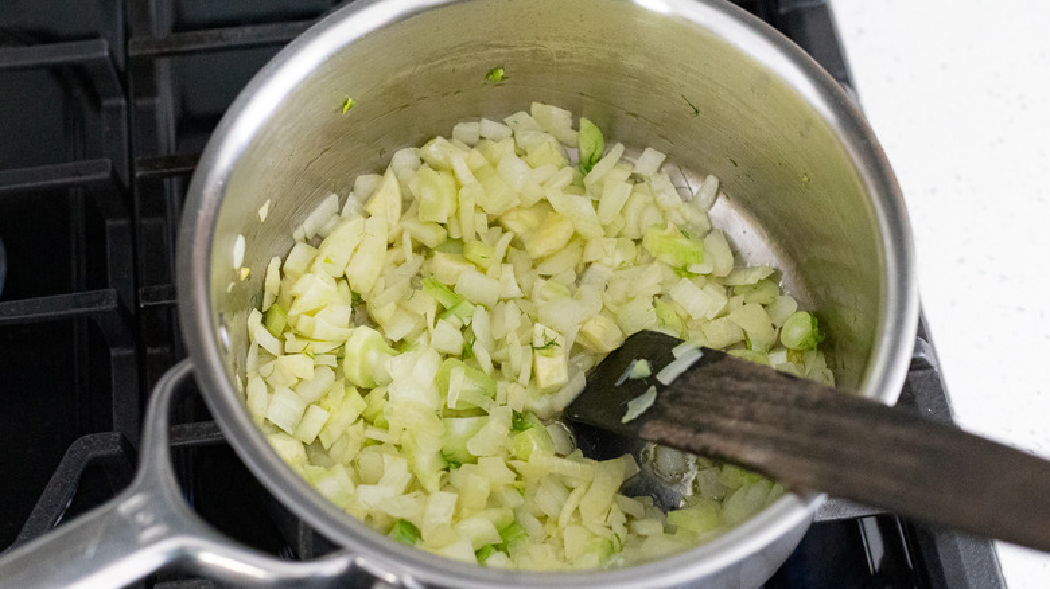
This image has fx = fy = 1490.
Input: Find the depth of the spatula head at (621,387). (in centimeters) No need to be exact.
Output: 45
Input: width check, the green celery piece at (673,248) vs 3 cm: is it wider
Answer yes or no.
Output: No.
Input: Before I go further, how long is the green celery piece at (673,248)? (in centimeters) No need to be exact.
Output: 2
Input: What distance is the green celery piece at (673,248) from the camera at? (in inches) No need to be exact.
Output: 19
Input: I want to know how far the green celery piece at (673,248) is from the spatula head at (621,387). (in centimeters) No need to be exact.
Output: 6
